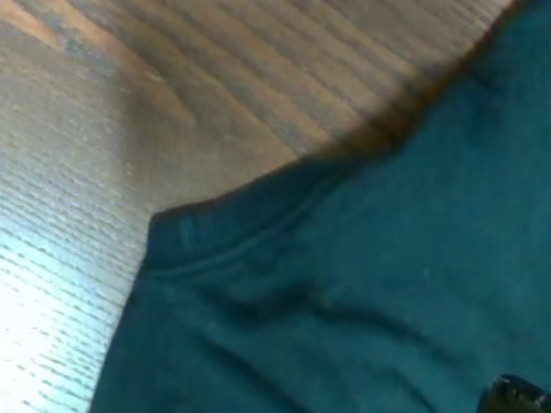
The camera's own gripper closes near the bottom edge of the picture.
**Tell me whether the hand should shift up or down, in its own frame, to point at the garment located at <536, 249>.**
down

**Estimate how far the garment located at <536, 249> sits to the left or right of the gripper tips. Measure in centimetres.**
right by 14.7

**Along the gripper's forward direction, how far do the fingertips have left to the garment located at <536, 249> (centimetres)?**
15.1

